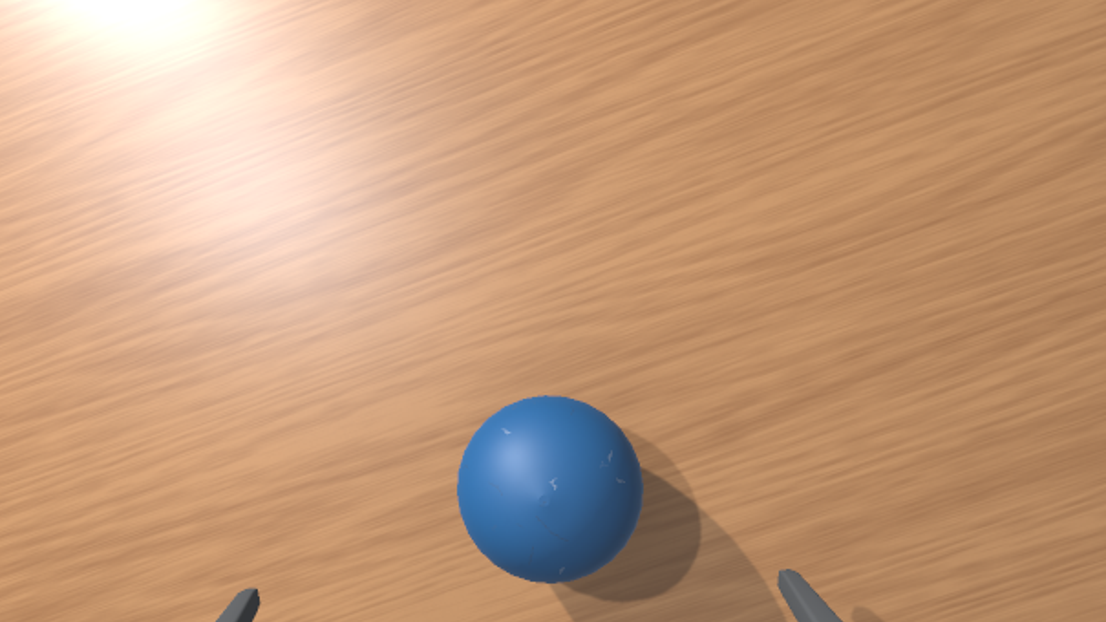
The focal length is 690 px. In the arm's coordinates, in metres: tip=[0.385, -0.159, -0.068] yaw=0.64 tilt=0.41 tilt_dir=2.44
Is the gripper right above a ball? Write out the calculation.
Ball: pixel (549, 489)
Going straight down, the gripper lands at: (527, 565)
Error right in the picture ≈ 0.005 m
Error up in the picture ≈ 0.015 m
Picture right, in the arm's axes = (cos(yaw), sin(yaw)) = (cos(0.64), sin(0.64)) = (0.802, 0.597)
Picture up, in the arm's axes = (-sin(yaw), cos(yaw)) = (-0.597, 0.802)
Move = error right * picture right + error up * picture up = 0.005 * (0.802, 0.597) + 0.015 * (-0.597, 0.802) = (-0.005, 0.015) m
Target = tip + move = (0.385, -0.159) + (-0.005, 0.015) = (0.380, -0.144) m
Length of the move = sqrt((-0.005)^2 + 0.015^2) = 0.016 m
Lined up (within 0.02 m)? 0.016 < 0.02, so yes
